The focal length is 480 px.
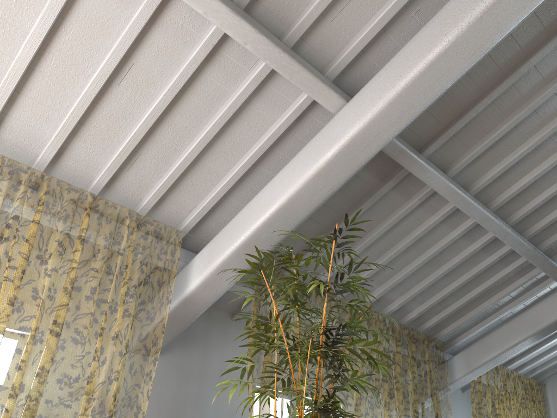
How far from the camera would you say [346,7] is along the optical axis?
10.7ft

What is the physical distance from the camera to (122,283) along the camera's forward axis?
9.85 metres

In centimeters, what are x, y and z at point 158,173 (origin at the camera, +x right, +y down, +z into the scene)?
(-97, -29, 387)

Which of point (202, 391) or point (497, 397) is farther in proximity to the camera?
point (497, 397)

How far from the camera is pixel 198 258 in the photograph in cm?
413

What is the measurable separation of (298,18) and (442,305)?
441cm

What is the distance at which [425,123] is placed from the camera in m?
4.11

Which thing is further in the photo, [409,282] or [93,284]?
[93,284]

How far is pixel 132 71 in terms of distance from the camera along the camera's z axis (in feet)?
10.7

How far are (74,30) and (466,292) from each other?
5302 mm

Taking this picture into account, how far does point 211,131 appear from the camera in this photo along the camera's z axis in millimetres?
3630

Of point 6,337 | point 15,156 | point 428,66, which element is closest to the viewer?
point 428,66

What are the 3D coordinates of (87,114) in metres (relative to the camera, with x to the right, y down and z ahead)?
(-1.34, -0.66, 3.39)

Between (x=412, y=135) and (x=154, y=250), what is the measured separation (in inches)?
269

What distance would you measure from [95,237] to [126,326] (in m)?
1.97

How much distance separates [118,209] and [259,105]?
7.46 metres

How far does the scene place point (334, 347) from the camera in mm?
2883

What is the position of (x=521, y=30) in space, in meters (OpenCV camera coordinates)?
(1.85, -1.36, 3.68)

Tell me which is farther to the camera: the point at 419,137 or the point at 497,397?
the point at 497,397

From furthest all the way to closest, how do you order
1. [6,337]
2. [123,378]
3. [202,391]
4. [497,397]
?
[497,397], [6,337], [123,378], [202,391]

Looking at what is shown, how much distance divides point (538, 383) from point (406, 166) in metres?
13.3

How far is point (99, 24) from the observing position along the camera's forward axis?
9.85 ft

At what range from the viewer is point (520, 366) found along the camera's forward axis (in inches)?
323
